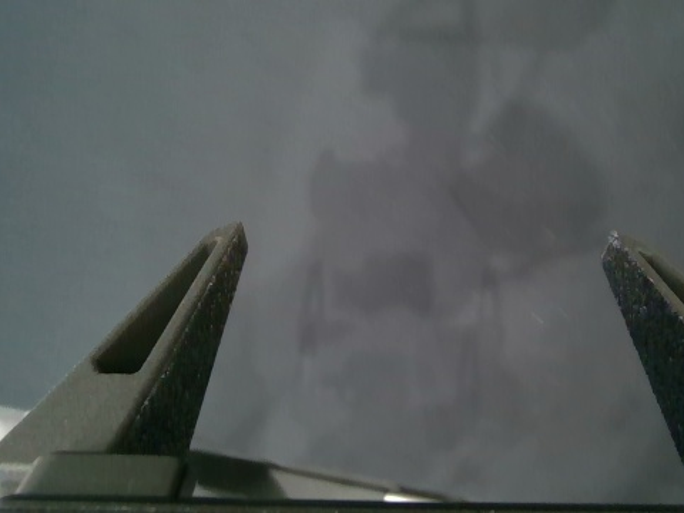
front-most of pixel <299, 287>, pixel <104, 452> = Pixel <104, 452>
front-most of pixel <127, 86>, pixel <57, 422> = Pixel <57, 422>
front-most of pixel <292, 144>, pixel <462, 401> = Pixel <292, 144>
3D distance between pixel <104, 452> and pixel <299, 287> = 0.235 meters
